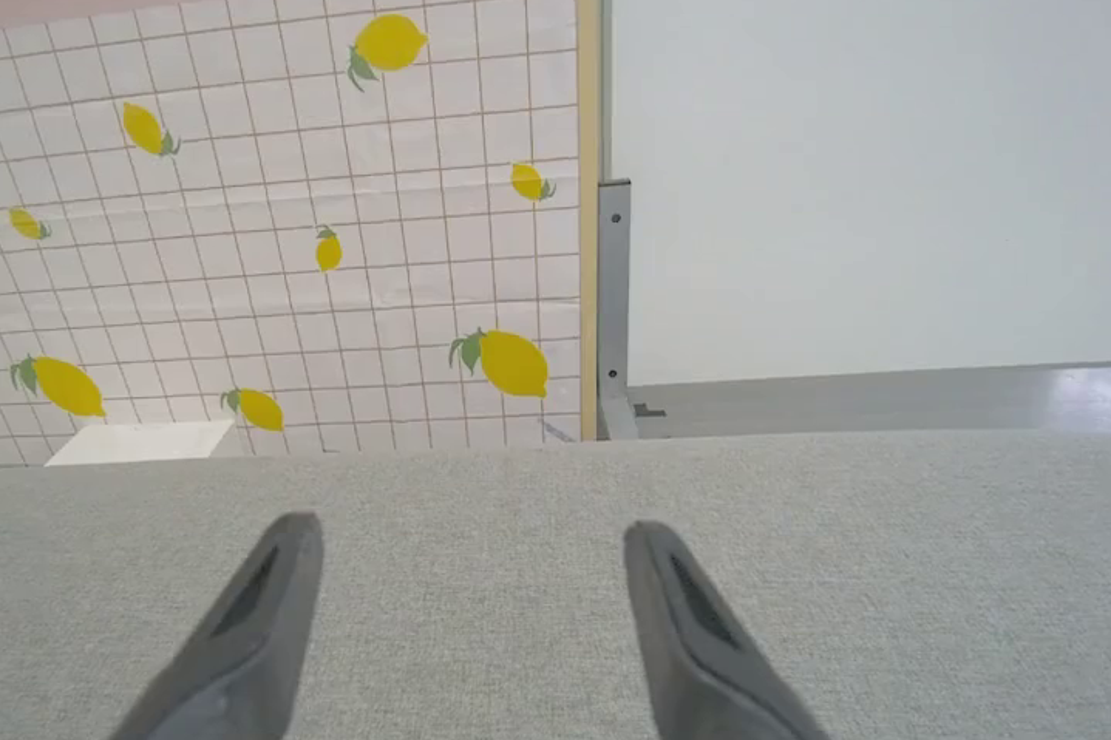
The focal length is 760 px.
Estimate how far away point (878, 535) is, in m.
0.334
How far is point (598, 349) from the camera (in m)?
0.966
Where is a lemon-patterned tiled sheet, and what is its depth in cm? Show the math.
Position in the image: (180, 210)
Endpoints: (61, 21), (78, 425)
Size in the image = sqrt((78 - 61)^2 + (425 - 21)^2) = 404 px
True size ≈ 49.4 cm
Distance = focal length * true size / size in the image = 760 * 49.4 / 404 = 92.9 cm
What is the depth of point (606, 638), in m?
0.286
